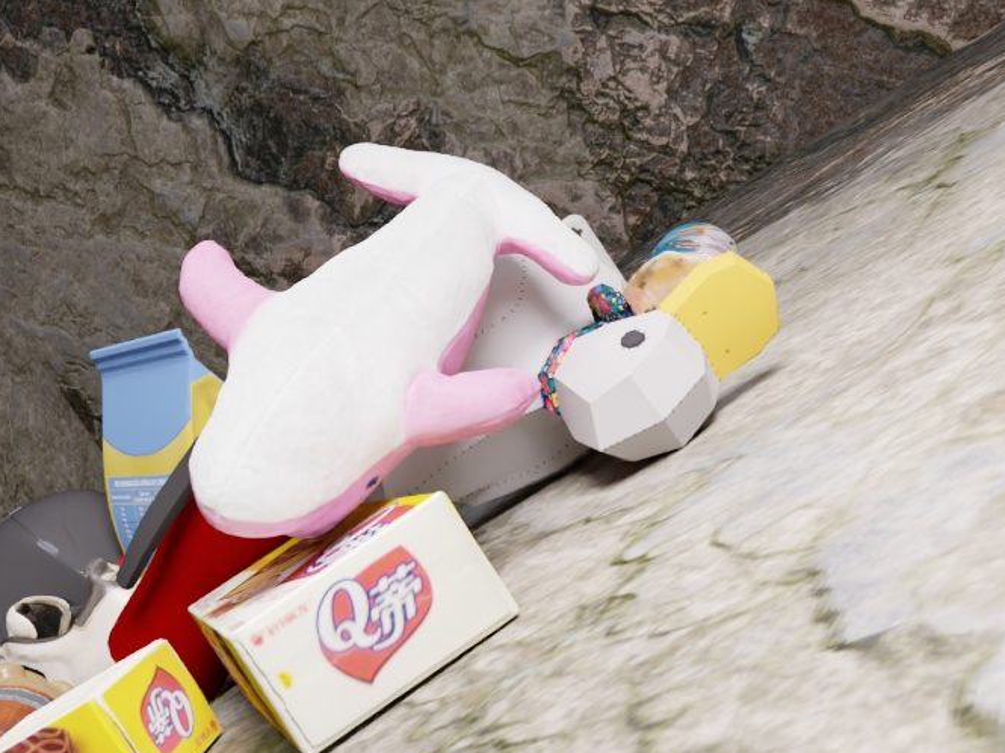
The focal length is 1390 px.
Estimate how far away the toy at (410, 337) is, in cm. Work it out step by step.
Edges: (180, 276), (603, 279)
Real size ~ 20.9 cm
Apparent size = sqrt((603 - 180)**2 + (279 - 276)**2) = 423 px
Depth = focal length * real size / apparent size = 1390 * 20.9 / 423 = 68.7 cm
